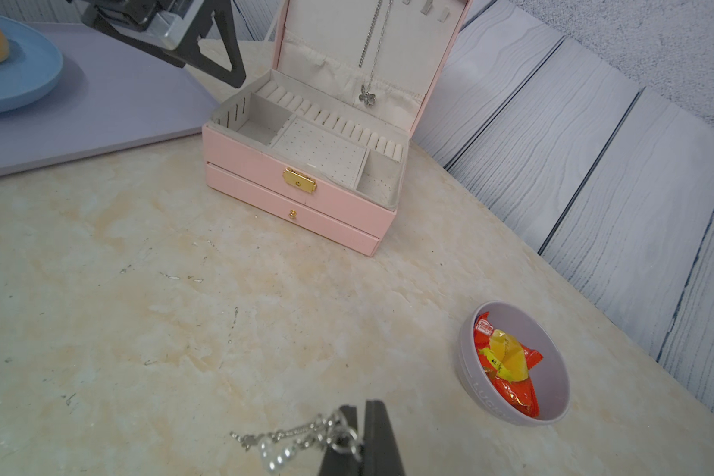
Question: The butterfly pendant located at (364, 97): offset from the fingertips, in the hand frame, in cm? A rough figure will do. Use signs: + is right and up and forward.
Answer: [1, 8, 41]

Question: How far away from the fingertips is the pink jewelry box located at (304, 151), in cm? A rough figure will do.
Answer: 29

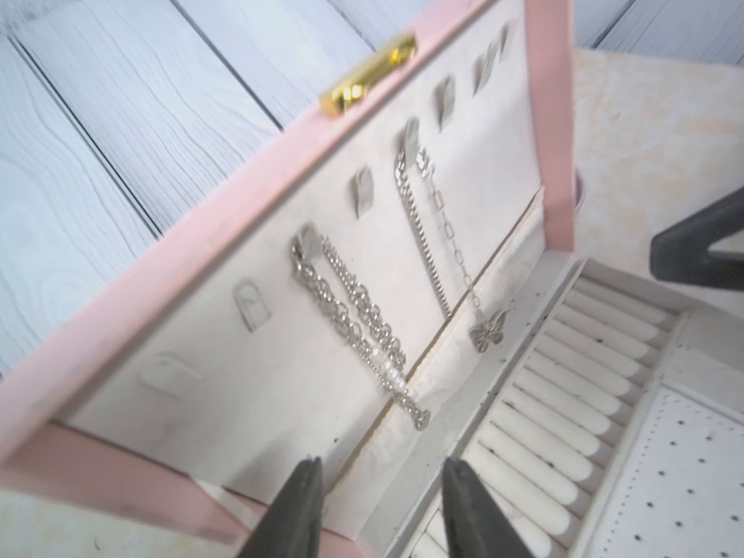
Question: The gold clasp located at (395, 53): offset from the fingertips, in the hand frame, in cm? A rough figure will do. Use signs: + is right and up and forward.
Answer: [1, 10, 4]

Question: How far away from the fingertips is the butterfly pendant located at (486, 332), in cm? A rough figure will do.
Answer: 13

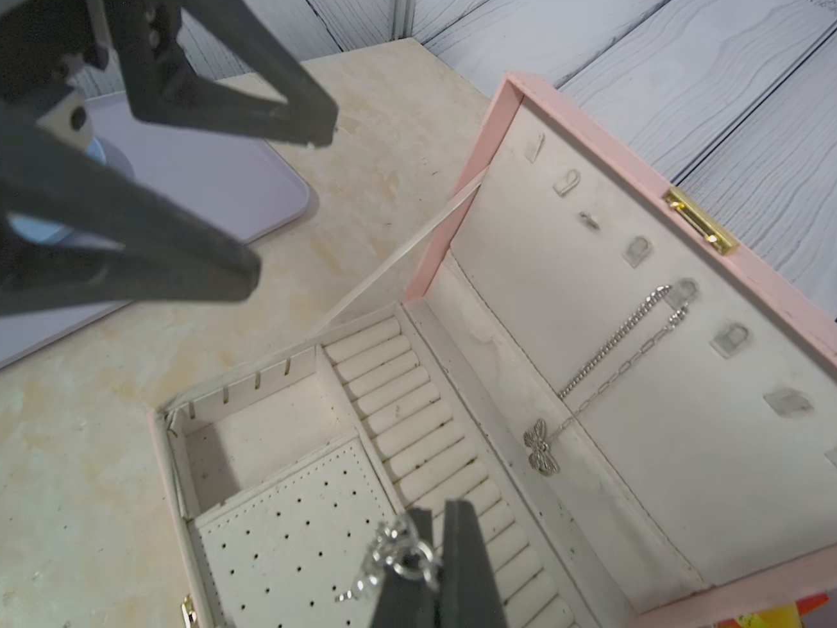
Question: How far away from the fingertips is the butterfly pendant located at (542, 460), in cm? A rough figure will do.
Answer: 19

